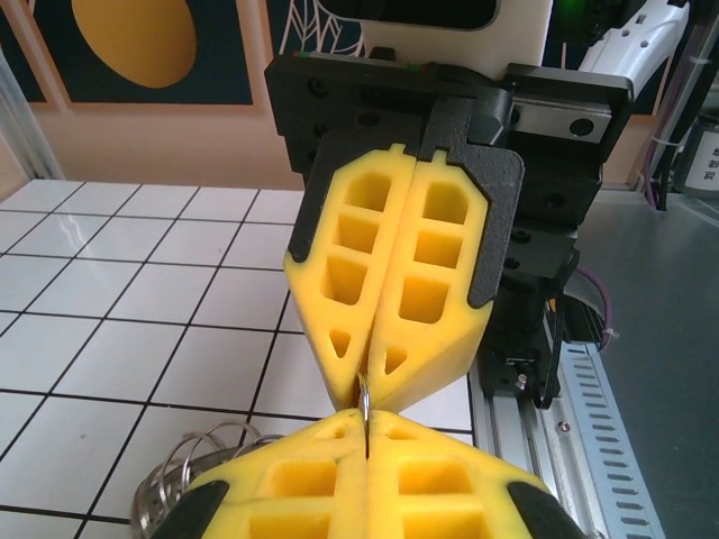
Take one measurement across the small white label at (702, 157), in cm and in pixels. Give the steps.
Real size ~ 7.2 cm
Edges: (702, 139), (702, 189)
Size in pixels = 189 - 139 = 50 px
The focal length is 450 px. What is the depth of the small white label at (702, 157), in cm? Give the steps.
Distance from the camera = focal length * real size / size in pixels = 450 * 7.2 / 50 = 64.8 cm
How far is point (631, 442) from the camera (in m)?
0.374
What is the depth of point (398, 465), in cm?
7.0
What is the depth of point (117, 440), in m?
0.384
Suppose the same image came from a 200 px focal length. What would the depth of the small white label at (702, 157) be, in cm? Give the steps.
Distance from the camera = focal length * real size / size in pixels = 200 * 7.2 / 50 = 28.8 cm
